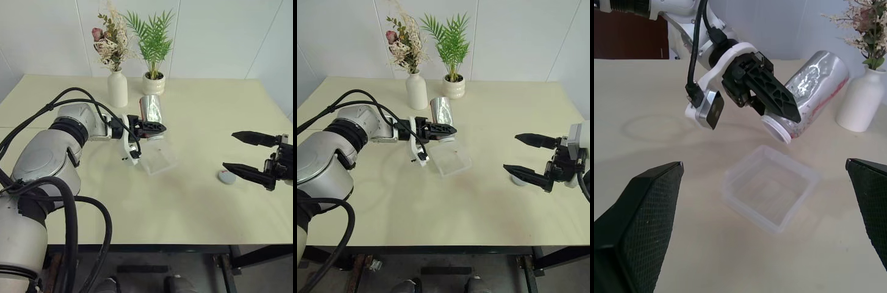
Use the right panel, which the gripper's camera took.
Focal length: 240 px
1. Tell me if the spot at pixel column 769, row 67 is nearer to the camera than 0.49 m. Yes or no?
yes
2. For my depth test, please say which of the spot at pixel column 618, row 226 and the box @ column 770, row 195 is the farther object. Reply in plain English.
The box @ column 770, row 195 is more distant.
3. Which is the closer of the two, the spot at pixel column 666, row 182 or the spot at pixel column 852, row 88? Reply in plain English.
The spot at pixel column 666, row 182 sits closer.
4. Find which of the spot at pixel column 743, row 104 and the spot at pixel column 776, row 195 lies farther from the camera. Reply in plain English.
It's the spot at pixel column 776, row 195.
